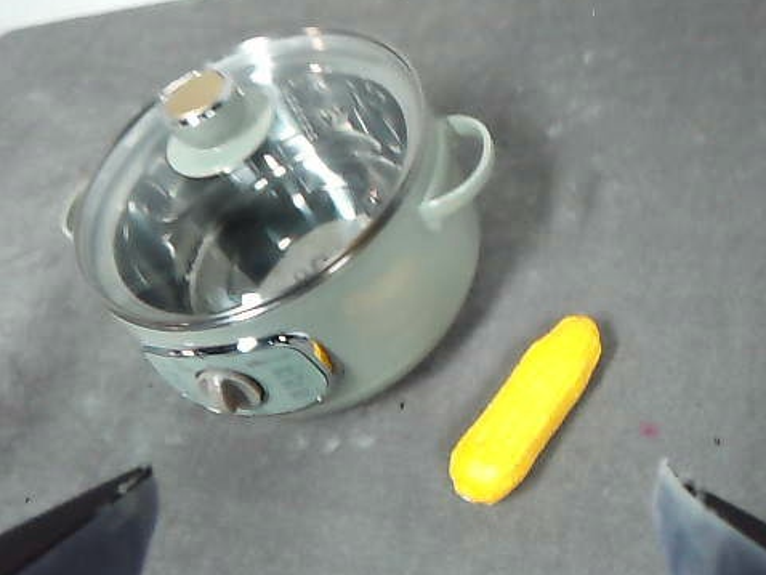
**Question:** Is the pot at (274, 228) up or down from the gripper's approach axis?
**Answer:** Move the gripper down.

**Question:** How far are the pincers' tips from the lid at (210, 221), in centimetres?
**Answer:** It measures 43.7 cm.

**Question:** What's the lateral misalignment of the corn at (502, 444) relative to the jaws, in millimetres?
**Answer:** Probably 46 mm right.

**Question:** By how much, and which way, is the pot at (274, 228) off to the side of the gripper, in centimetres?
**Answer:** Just about 11.1 cm left.

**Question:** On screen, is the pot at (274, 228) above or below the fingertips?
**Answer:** The pot at (274, 228) appears above the fingertips in the picture.

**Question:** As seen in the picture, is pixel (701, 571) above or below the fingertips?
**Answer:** Pixel (701, 571) appears below the fingertips in the picture.

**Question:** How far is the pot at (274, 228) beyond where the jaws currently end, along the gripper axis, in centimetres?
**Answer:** 43.2 cm in the pointing direction.

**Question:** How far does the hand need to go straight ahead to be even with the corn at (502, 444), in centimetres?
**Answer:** It's 24.3 cm.

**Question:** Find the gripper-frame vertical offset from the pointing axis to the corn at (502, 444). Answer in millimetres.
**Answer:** The gripper should go 126 mm down.

